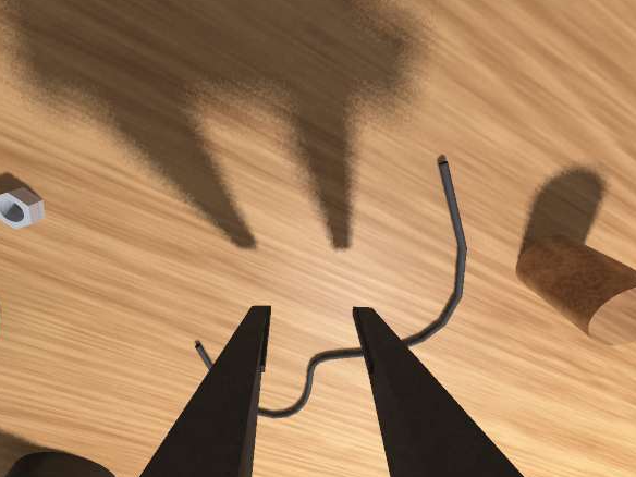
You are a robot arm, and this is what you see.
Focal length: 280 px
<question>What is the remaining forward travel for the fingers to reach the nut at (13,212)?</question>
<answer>21 mm</answer>
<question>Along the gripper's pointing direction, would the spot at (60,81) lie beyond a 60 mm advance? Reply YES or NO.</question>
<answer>NO</answer>
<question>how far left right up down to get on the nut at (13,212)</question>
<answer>left 142 mm; up 40 mm</answer>
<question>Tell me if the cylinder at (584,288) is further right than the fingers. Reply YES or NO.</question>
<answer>YES</answer>
